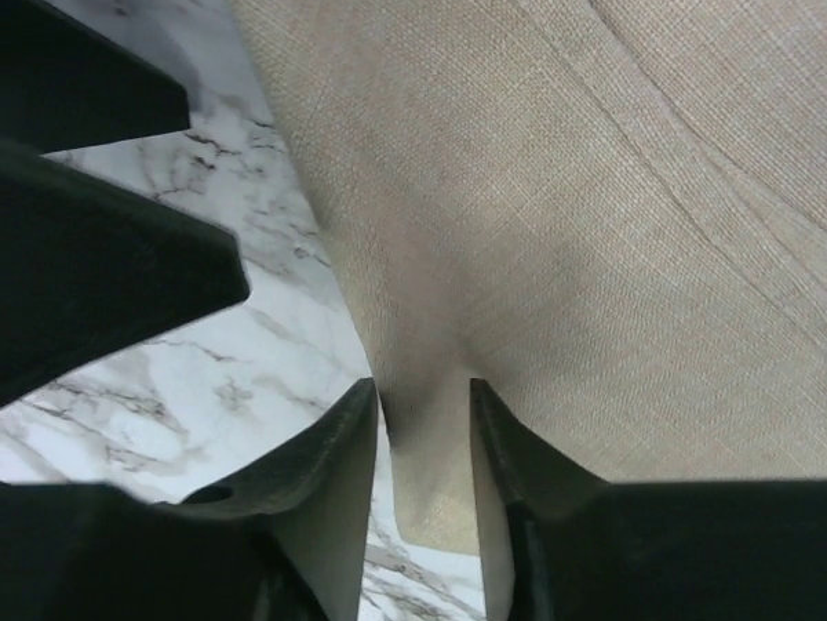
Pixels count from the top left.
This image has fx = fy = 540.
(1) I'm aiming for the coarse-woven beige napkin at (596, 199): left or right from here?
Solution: Right, as far as I can tell.
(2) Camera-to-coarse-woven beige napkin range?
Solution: I'd say 13 centimetres.
